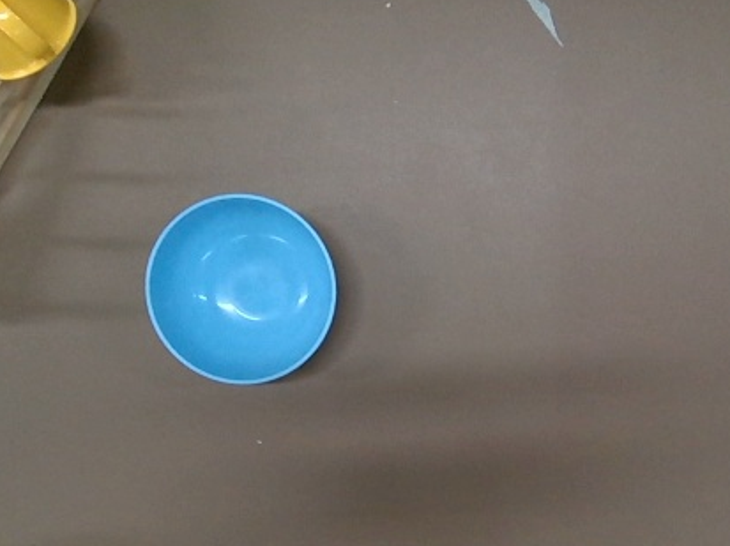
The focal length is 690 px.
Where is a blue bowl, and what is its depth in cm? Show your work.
Location: (239, 269)
Opposite edges: (145, 288), (334, 288)
Apparent size = 334 − 145 = 189 px
True size ≈ 13.2 cm
Depth = focal length × true size ÷ apparent size = 690 × 13.2 ÷ 189 = 48.2 cm
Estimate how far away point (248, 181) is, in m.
0.524
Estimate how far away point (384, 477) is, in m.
0.546
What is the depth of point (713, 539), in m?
0.554
